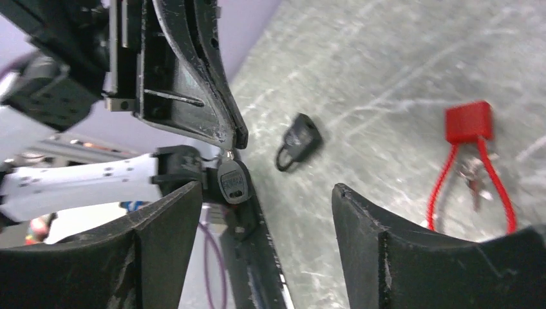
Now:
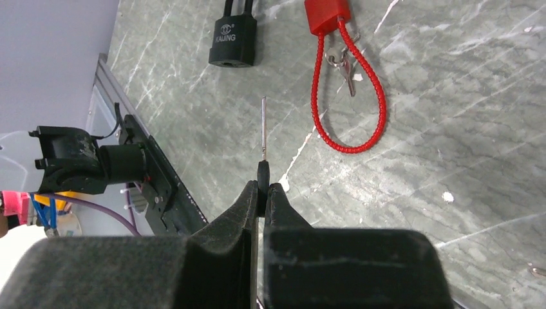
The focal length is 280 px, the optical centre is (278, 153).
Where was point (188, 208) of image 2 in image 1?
[264, 248]
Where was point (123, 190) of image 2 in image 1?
[206, 207]
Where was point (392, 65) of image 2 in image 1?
[531, 198]
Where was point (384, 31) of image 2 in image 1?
[527, 161]
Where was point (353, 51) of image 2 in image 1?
[489, 170]
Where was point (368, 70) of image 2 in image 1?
[502, 193]
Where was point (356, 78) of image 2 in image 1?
[484, 195]
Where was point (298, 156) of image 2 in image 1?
hidden
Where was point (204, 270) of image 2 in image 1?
on the gripper
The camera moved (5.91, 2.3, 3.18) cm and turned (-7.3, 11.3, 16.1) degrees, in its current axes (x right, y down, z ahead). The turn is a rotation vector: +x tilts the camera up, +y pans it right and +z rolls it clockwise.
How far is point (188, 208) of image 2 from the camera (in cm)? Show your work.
In image 1: (264, 248)
Lens distortion: small
Corrected for the turn = (264, 248) rotated by (7.3, -11.3, -16.1) degrees = (232, 219)
Disparity in x = 232 - 188 = 44 px
Pixels from centre = 232 - 278 = -46 px
Depth = (focal length * move right - pixels from centre * move ahead) / disparity = (280 * 5.91 - (-46) * 3.18) / 44 = (1654.8 - (-146.28)) / 44 = 1801.08 / 44 = 40.9 cm
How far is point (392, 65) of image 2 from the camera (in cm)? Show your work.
In image 1: (531, 198)
Lens distortion: small
Corrected for the turn = (531, 198) rotated by (7.3, -11.3, -16.1) degrees = (443, 104)
Disparity in x = 443 - 392 = 51 px
Pixels from centre = 443 - 278 = 165 px
Depth = (focal length * move right - pixels from centre * move ahead) / disparity = (280 * 5.91 - 165 * 3.18) / 51 = (1654.8 - 524.7) / 51 = 1130.1 / 51 = 22.2 cm
